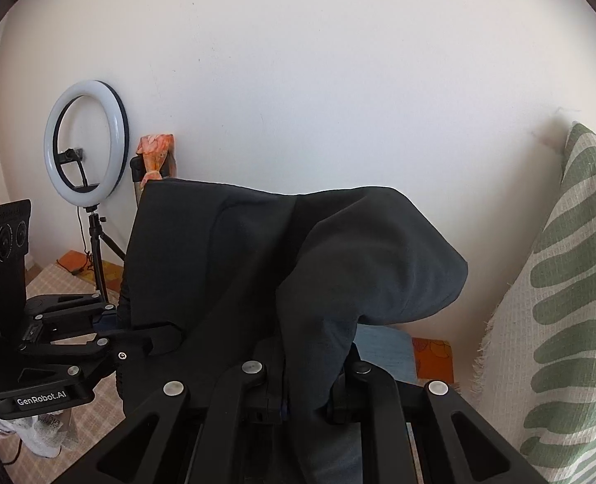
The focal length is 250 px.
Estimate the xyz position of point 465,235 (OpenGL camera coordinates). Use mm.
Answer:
(215, 10, -276)

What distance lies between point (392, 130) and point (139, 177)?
0.345m

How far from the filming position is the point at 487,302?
0.308m

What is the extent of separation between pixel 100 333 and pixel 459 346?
19.90 inches

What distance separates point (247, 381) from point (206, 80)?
34.3 centimetres

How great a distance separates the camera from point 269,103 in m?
0.270

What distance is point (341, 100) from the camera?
0.808ft

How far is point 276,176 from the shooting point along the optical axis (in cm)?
32.0

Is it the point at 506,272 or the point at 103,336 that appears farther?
the point at 506,272

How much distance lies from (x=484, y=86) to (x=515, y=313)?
10.30 inches

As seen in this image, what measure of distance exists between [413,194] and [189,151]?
0.314 m

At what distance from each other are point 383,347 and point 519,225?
0.268 meters

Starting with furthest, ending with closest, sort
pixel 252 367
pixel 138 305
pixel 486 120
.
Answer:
pixel 486 120 → pixel 138 305 → pixel 252 367

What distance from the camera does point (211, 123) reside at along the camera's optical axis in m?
0.304

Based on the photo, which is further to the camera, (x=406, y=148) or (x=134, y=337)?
(x=406, y=148)

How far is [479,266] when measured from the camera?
0.287 m

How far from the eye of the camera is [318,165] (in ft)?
0.971

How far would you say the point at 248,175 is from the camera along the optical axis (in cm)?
33.1

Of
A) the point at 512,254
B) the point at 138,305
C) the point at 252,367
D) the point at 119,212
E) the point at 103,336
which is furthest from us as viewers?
the point at 119,212

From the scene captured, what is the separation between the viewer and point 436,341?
38.0 centimetres

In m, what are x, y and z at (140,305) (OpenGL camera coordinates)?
(-0.100, -0.039, -0.135)

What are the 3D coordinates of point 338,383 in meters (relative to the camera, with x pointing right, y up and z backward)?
(0.014, -0.049, -0.078)

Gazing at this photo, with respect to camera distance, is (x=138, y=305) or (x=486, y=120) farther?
(x=486, y=120)
